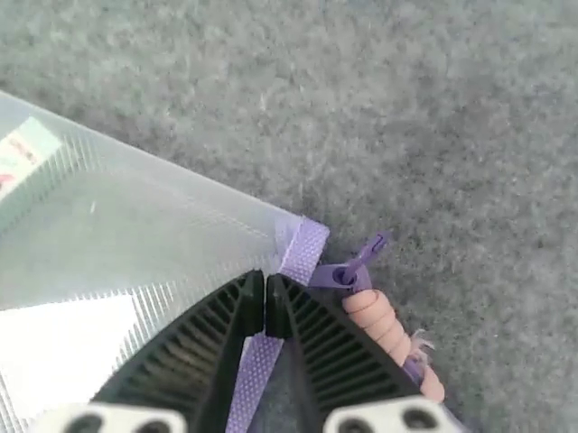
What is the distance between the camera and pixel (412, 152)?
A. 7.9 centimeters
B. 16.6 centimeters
B
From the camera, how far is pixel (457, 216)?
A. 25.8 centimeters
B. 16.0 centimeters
B
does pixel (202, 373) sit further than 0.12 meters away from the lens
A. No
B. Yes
A
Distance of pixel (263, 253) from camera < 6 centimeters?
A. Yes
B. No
B
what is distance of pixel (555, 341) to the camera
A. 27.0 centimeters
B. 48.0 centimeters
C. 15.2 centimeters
C
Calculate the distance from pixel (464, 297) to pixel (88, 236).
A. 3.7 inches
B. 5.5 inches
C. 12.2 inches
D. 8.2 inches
B
